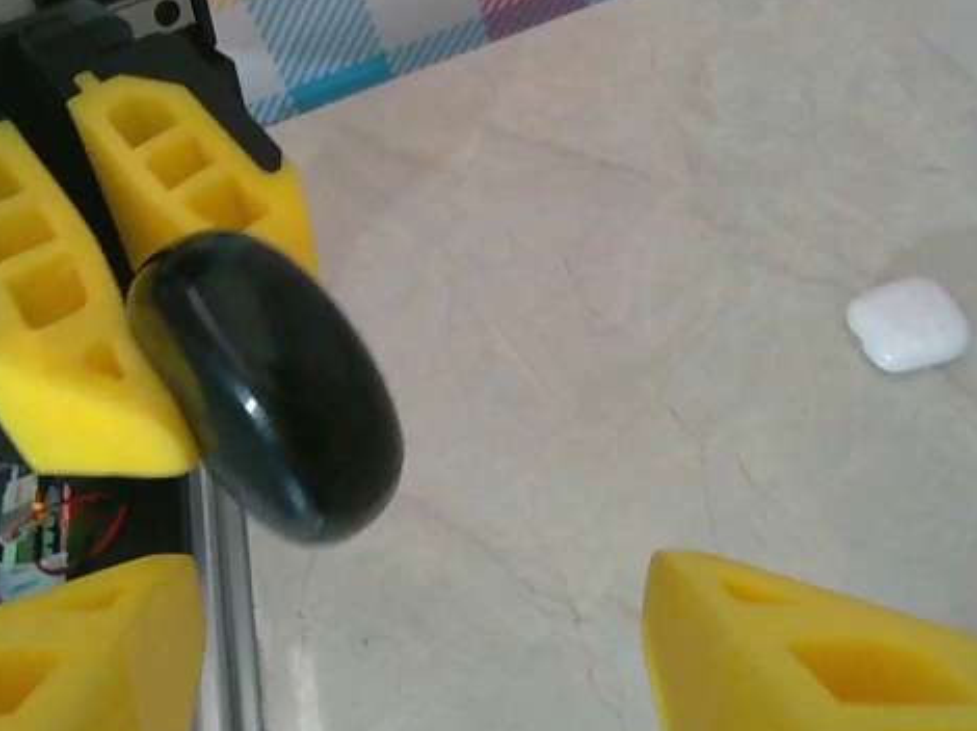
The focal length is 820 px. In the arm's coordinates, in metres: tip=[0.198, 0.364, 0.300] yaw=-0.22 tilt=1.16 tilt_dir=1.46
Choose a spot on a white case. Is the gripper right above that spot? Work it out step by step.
White case: pixel (909, 322)
Spot straight below the gripper: below the image
Offset right in the image ~ 0.174 m
Offset up in the image ~ 0.198 m
Image right, in the arm's axes = (cos(yaw), sin(yaw)) = (cos(-0.22), sin(-0.22)) = (0.976, -0.218)
Image up, in the arm's axes = (-sin(yaw), cos(yaw)) = (0.218, 0.976)
Move = offset right * image right + offset up * image up = 0.174 * (0.976, -0.218) + 0.198 * (0.218, 0.976) = (0.213, 0.155) m
Target = tip + move = (0.198, 0.364) + (0.213, 0.155) = (0.411, 0.519) m
Distance to move = sqrt(0.213**2 + 0.155**2) = 0.263 m
Lined up (within 0.02 m)? 0.263 >= 0.02, so no
